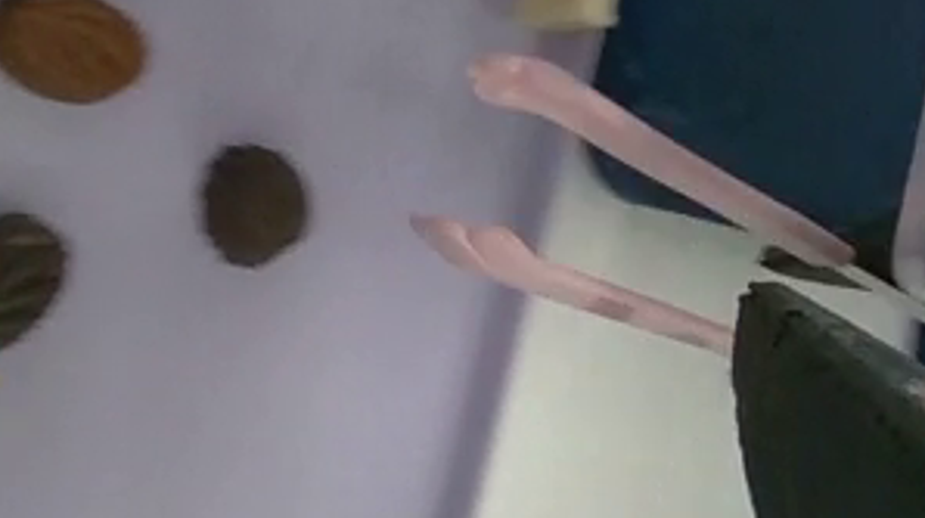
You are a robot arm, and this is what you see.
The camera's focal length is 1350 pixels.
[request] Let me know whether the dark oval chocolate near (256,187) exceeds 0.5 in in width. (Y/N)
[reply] Y
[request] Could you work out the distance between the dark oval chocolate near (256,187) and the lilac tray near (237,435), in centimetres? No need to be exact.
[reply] It's about 6 cm.
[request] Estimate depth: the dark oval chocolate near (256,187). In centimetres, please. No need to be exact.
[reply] I'd estimate 32 cm.
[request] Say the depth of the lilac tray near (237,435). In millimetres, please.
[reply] I'd estimate 328 mm.
